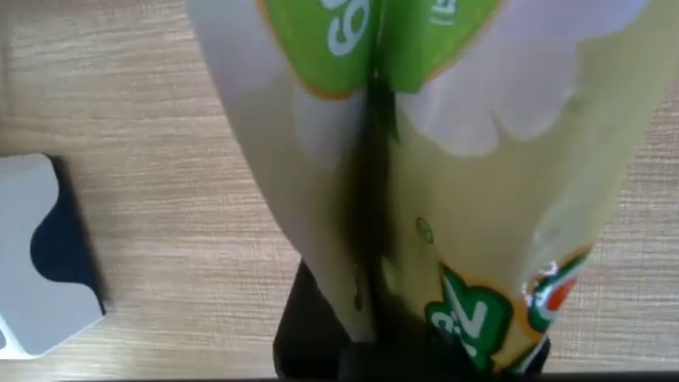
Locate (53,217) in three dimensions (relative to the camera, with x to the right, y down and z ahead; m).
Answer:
(-0.151, 0.014, 0.200)

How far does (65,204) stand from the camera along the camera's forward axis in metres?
0.205

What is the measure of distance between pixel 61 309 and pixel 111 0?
16.0 cm

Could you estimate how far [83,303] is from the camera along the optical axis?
0.214 m

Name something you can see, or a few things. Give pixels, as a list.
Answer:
- scanner (31, 270)
- snack bag (443, 151)

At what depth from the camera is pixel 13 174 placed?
18.5 centimetres

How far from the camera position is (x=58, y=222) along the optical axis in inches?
7.98

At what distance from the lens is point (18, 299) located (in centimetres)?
18.9

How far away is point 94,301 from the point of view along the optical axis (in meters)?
0.219

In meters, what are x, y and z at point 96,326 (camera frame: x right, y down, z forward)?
(-0.142, 0.080, 0.223)

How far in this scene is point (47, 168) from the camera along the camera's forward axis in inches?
7.75

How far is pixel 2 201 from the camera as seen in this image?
18.3cm
